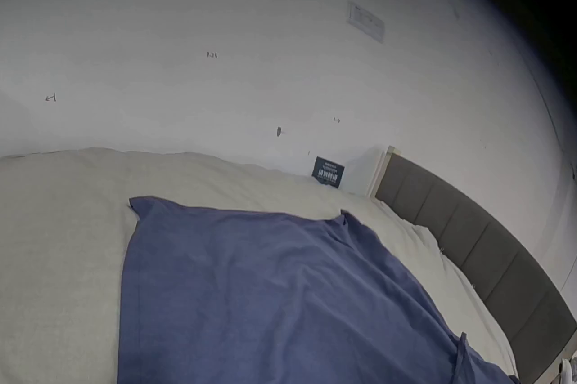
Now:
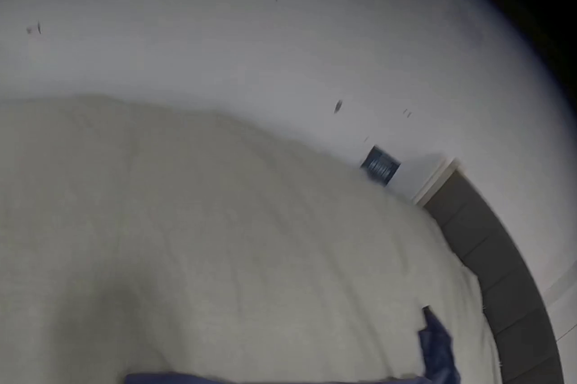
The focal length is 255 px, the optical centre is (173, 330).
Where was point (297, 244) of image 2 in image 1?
[233, 202]
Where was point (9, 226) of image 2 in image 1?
[56, 199]
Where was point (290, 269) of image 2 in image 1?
[226, 209]
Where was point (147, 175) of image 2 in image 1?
[137, 181]
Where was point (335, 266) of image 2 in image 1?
[263, 211]
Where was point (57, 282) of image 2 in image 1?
[87, 212]
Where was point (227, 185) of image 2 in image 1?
[187, 183]
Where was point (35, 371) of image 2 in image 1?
[73, 237]
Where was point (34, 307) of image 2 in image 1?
[74, 220]
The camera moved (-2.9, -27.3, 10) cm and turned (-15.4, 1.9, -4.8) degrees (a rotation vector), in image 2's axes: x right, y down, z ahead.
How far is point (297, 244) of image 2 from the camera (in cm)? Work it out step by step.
Same point in image 1: (233, 202)
Lens distortion: too large to triangulate
Depth by eye: about 31.9 cm
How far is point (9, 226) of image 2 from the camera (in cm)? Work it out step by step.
Same point in image 1: (56, 199)
Lens distortion: too large to triangulate
Depth by eye: about 25.0 cm
